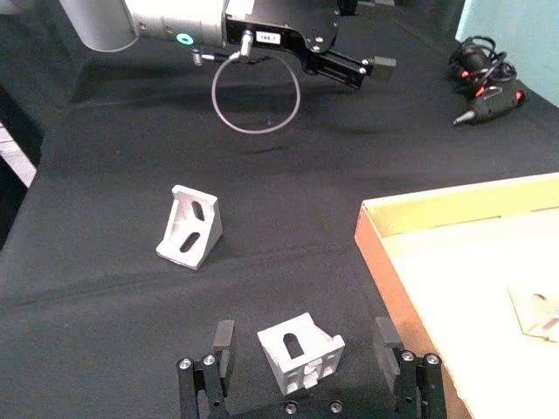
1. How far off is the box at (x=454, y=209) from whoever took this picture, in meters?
0.272 m
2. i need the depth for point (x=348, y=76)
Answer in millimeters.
290 mm
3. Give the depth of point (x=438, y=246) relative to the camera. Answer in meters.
0.271 m
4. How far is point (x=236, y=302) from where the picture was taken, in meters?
0.234 m
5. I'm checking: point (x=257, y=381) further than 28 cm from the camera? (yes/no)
no
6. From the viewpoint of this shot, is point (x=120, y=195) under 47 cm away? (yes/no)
yes
